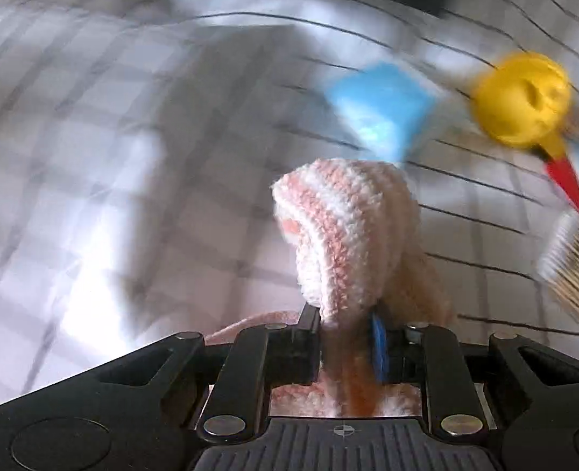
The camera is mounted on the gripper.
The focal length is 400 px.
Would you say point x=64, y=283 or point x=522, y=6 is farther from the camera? point x=522, y=6
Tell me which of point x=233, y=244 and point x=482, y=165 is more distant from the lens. point x=482, y=165
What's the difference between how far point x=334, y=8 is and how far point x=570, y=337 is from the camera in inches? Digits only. 3.7
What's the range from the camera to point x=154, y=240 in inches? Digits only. 7.2
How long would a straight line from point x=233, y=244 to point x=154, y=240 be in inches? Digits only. 1.8
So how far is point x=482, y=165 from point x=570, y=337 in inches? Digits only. 5.9
